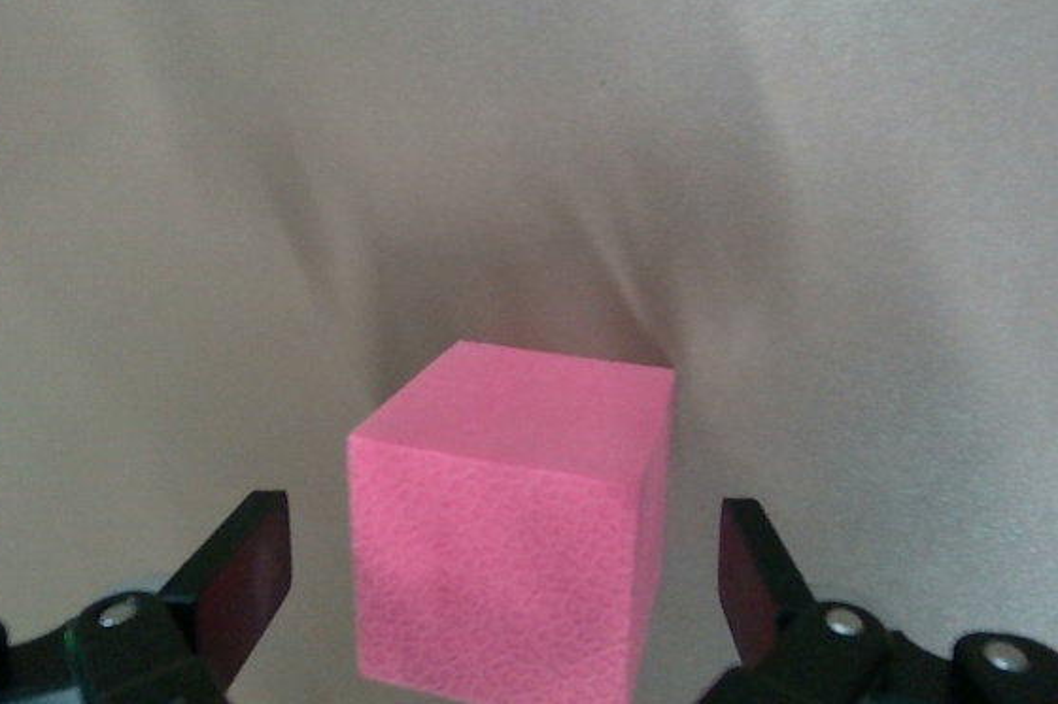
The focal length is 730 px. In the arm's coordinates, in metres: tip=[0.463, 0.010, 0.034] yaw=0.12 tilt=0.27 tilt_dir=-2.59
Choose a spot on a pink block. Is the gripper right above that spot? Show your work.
Pink block: at (511, 472)
Where the gripper would land: (506, 535)
Error right in the image ≈ 0.007 m
Error up in the image ≈ 0.024 m
Image right, in the arm's axes = (cos(yaw), sin(yaw)) = (cos(0.12), sin(0.12)) = (0.993, 0.120)
Image up, in the arm's axes = (-sin(yaw), cos(yaw)) = (-0.120, 0.993)
Move = error right × image right + error up × image up = 0.007 × (0.993, 0.120) + 0.024 × (-0.120, 0.993) = (0.004, 0.025) m
Target = tip + move = (0.463, 0.010) + (0.004, 0.025) = (0.467, 0.035) m
Length of the move = √(0.004² + 0.025²) = 0.025 m
Lined up (within 0.02 m)? 0.025 ≥ 0.02, so no
